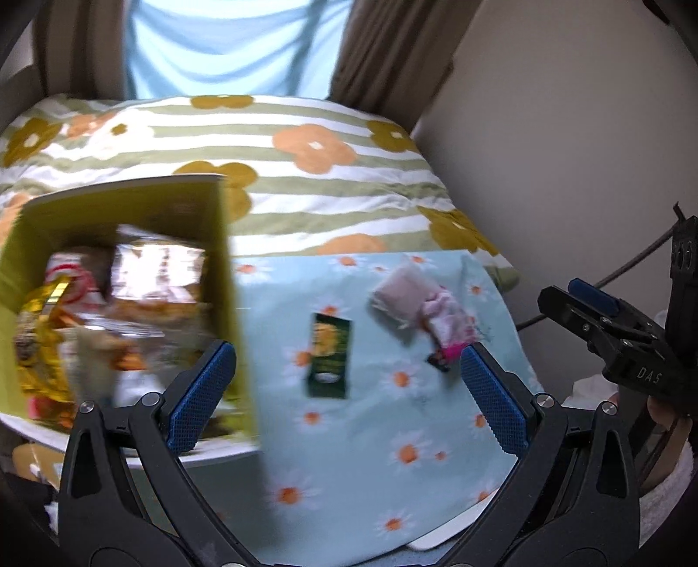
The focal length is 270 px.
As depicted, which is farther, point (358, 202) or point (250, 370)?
point (358, 202)

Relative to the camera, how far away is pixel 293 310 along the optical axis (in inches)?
13.04

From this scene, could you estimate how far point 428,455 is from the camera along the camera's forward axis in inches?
10.41

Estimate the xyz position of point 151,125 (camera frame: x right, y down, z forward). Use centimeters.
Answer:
(-69.7, -50.1, 65.5)

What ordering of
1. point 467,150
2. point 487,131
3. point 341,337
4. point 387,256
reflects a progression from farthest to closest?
1. point 467,150
2. point 487,131
3. point 387,256
4. point 341,337

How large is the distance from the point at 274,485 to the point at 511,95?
121.6cm

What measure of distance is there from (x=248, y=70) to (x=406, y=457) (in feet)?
4.649

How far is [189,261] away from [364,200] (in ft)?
2.027

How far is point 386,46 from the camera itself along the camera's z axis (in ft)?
2.987

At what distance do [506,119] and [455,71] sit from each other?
416 mm

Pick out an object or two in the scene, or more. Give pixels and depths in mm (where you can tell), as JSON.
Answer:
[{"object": "gold wrapper", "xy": [42, 336]}, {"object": "daisy-print tablecloth", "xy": [393, 480], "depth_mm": 238}, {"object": "green packet", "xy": [330, 356], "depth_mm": 309}]

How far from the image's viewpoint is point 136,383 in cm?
13.6

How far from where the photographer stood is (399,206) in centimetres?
80.2

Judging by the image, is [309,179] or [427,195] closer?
[309,179]

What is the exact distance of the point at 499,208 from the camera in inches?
34.17

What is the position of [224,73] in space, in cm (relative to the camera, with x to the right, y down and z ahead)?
(-56.9, -88.4, 88.9)

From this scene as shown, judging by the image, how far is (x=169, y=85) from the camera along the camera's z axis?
0.805 metres

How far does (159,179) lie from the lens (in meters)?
0.212
